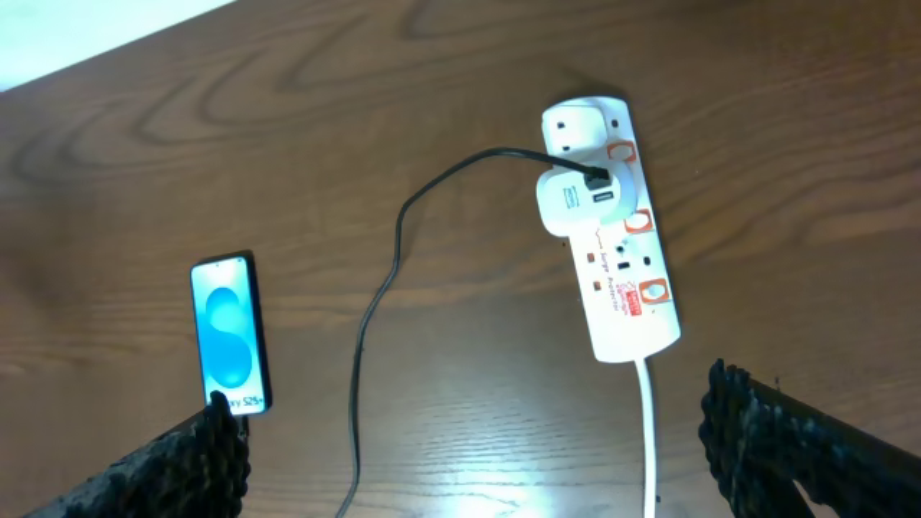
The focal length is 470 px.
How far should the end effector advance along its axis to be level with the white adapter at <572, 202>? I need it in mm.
249 mm forward.

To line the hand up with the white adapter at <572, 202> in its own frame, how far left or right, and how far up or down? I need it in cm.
It's 8.1 cm to the right and 3.2 cm down in the gripper's frame.

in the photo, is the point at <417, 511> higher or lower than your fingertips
In the photo, the point at <417, 511> appears lower than the fingertips.

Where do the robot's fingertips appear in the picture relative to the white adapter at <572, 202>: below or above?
The robot's fingertips appear below the white adapter at <572, 202> in the picture.

